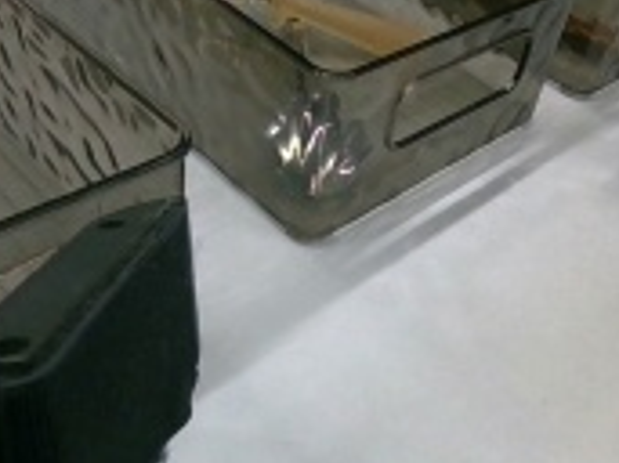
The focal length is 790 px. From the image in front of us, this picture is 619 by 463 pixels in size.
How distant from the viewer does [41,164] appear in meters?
0.309

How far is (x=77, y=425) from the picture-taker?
7.4cm

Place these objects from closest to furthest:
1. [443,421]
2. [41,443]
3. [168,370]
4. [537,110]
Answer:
[41,443]
[168,370]
[443,421]
[537,110]

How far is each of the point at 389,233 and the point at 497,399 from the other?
0.264 feet

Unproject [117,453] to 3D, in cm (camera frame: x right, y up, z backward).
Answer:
(-1.9, -2.2, -8.3)

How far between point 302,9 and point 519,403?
247mm

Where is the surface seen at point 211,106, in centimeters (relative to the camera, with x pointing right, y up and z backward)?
(-3.6, 4.8, -30.3)

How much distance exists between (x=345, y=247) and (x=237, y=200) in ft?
0.155

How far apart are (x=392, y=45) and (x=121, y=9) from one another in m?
0.141

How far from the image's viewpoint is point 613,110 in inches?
15.16

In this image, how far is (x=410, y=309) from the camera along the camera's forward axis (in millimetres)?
279

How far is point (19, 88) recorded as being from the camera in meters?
0.293

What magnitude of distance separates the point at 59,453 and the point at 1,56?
250 mm

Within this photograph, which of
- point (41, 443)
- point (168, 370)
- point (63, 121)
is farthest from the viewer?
point (63, 121)

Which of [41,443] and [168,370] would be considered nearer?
[41,443]

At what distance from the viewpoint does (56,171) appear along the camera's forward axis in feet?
0.980

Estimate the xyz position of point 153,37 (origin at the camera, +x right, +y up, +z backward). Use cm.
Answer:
(-6.0, 7.6, -31.3)

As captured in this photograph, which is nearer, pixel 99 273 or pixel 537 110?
pixel 99 273

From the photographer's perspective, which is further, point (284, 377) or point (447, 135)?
point (447, 135)

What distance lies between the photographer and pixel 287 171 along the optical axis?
0.924 ft

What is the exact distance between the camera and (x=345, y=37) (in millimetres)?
403

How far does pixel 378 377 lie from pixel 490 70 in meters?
0.182

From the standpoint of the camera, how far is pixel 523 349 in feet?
0.882
